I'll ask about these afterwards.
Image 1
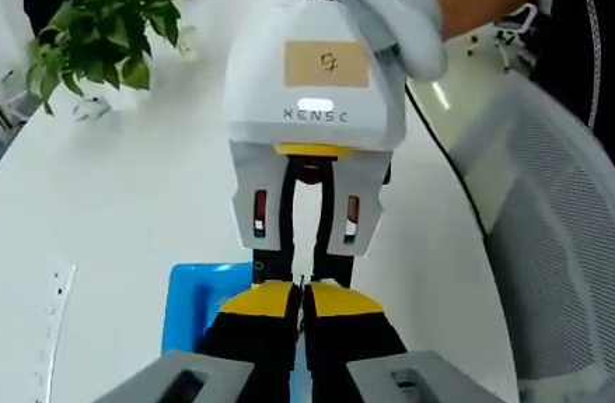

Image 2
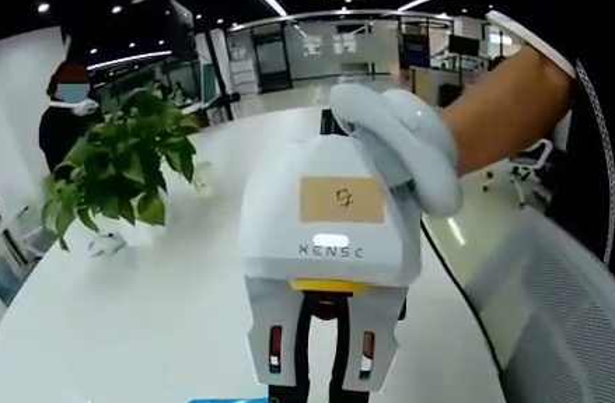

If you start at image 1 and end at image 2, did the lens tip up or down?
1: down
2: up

2

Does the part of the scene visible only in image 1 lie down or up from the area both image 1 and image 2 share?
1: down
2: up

1

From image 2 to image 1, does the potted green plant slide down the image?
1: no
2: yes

1

